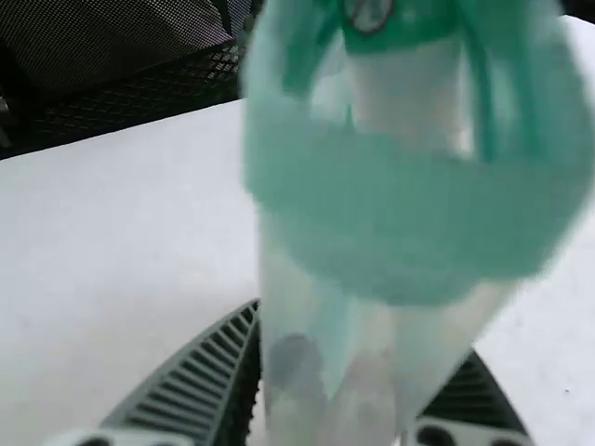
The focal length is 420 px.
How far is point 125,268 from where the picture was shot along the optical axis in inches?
11.60

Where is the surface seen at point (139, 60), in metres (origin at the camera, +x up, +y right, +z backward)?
(0.249, -0.239, -0.639)

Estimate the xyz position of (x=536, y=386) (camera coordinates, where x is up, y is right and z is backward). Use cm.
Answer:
(-8.6, 12.8, -22.5)

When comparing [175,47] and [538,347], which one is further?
[175,47]

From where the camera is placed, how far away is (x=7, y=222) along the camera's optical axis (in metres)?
0.334

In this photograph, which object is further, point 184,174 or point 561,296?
point 184,174

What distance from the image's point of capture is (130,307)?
27.3 cm

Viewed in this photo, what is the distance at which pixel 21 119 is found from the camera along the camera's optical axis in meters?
0.629

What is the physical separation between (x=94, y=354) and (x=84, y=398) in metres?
0.026

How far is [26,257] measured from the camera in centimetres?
30.8

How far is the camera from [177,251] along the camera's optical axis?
30.2 cm

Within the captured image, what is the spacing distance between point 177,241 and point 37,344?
107 millimetres

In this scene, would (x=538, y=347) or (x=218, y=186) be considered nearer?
(x=538, y=347)

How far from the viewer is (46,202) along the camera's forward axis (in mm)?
346

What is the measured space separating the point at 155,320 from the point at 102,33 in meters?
0.496

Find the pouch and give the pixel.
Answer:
(409,214)

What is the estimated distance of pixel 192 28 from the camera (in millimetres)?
663

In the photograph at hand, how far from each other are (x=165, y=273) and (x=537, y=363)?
235 millimetres
